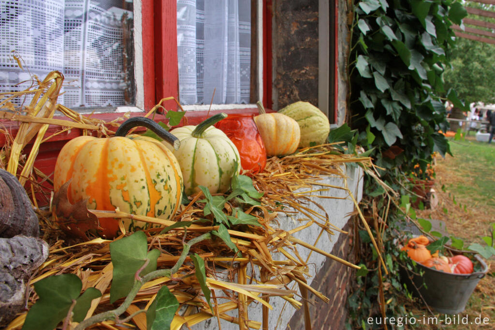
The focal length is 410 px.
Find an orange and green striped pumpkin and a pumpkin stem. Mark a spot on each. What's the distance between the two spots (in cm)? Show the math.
Orange and green striped pumpkin: pixel (122, 174), depth ~ 56.9 cm
Pumpkin stem: pixel (151, 127), depth ~ 62.5 cm
Offset across the image ~ 7.7 cm
Depth offset = 62.5 - 56.9 = 5.6 cm
Straight-line distance = sqrt(offset across the image**2 + depth offset**2) = sqrt(7.7**2 + 5.6**2) = 9.5 cm
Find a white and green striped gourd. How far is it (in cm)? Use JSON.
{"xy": [207, 157], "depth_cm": 75.0}
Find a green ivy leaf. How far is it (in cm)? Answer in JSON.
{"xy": [129, 262], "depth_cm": 43.2}
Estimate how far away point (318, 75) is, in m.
1.50
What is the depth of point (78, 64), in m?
0.85
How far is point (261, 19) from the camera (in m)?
1.49
